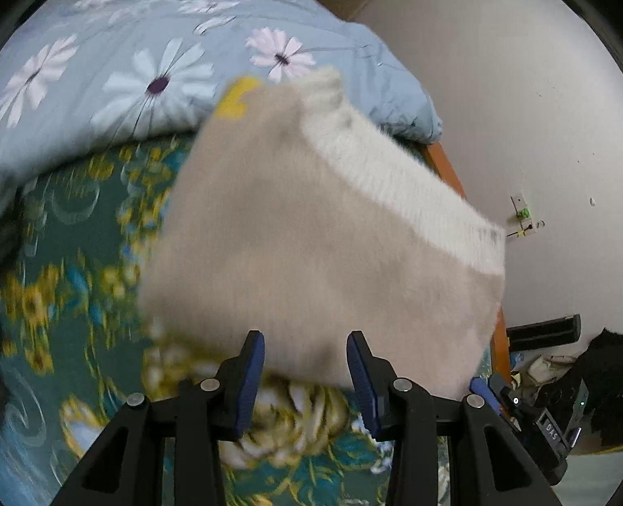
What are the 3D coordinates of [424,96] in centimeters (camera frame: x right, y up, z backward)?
(25.5, 35.6, -44.7)

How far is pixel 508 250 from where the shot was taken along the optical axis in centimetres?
120.4

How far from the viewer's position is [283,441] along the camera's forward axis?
216mm

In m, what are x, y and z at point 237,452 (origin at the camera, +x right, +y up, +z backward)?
(-0.075, -0.203, -0.191)

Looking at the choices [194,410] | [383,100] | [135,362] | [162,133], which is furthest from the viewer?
[383,100]

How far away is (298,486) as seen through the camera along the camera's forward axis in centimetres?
20.1

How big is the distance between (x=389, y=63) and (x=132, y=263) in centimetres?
61.7

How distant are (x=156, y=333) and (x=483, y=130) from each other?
175.8cm

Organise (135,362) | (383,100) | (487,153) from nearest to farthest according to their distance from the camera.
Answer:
1. (135,362)
2. (383,100)
3. (487,153)

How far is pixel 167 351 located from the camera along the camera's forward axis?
201mm

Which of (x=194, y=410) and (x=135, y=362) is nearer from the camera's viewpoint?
(x=194, y=410)

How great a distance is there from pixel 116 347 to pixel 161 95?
27.9cm

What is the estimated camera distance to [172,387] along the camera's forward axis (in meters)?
0.192

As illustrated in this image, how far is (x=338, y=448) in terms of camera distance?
0.238m

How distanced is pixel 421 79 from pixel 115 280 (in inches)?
78.06

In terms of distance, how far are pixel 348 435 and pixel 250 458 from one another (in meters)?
0.123

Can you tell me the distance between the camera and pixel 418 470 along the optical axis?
39mm

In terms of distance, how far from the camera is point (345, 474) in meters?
0.228

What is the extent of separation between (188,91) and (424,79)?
1.790m

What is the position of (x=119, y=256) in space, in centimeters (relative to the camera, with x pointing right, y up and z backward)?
(-19.2, 0.0, -20.0)

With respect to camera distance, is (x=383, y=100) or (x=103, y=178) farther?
(x=383, y=100)

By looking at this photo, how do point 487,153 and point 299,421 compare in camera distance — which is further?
point 487,153

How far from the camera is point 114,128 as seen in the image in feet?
0.633
